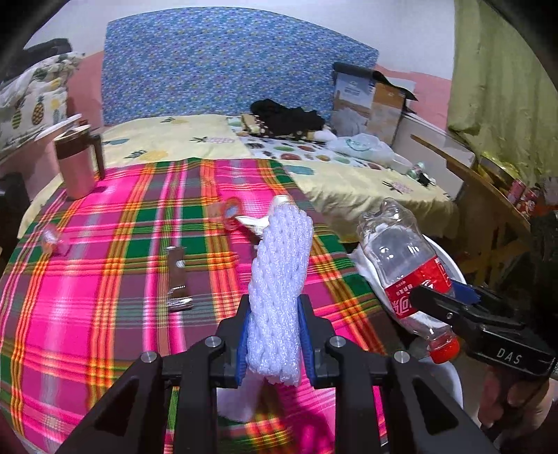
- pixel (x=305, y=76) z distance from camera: 1124 mm
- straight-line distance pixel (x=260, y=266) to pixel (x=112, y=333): 173 mm
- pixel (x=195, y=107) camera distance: 1102 mm
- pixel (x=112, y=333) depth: 150 mm
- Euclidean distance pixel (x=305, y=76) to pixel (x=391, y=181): 957 mm
